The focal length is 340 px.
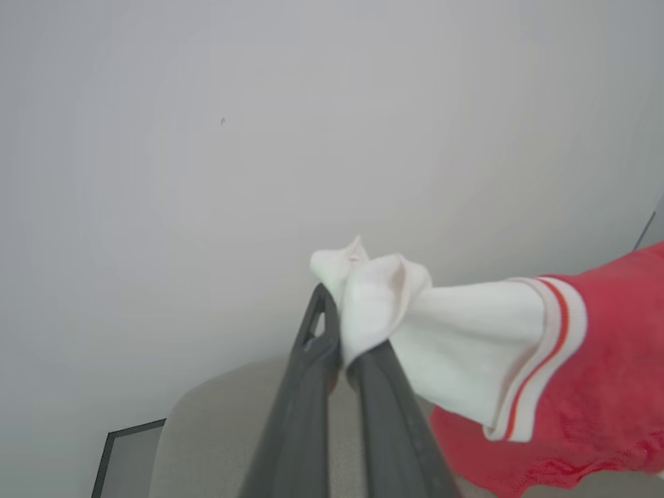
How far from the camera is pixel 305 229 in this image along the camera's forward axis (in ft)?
1.779

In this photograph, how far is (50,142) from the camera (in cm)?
39.2

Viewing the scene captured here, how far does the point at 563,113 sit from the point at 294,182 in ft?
1.340

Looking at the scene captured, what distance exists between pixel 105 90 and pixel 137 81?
37mm

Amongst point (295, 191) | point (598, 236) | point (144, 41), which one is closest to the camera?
point (144, 41)

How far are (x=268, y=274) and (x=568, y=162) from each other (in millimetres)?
534

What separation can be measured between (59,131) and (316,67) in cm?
30.6

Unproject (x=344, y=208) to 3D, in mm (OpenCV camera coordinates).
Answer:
(19, -63, 528)

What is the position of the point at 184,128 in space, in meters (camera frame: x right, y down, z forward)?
(-0.179, -0.146, 0.413)

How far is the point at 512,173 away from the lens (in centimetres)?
53.7

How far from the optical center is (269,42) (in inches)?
14.44

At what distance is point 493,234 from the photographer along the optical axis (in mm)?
617

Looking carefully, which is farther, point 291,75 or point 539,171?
point 539,171

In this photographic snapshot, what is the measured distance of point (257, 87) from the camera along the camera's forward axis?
39.6cm

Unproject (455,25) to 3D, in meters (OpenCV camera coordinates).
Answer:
(0.146, -0.264, 0.386)

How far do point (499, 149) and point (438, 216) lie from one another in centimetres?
13.8

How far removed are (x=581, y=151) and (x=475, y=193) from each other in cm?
18.3

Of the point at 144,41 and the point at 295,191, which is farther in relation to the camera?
the point at 295,191

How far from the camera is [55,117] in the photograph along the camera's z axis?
378 mm

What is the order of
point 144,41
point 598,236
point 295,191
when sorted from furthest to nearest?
point 598,236, point 295,191, point 144,41

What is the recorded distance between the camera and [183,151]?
43.1 cm

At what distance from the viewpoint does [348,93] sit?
41.7 cm
